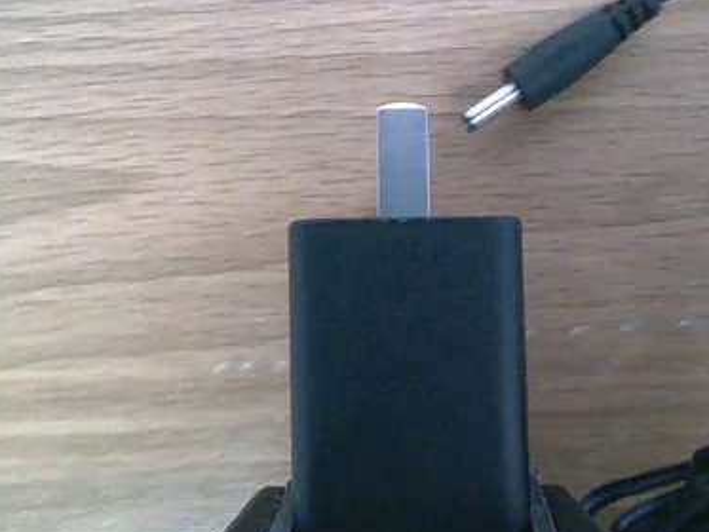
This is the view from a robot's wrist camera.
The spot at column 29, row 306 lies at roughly 13 cm from the camera.
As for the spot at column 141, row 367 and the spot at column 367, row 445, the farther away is the spot at column 141, row 367.
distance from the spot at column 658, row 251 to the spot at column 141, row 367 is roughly 9 cm
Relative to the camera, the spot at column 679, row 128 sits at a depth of 11 cm.
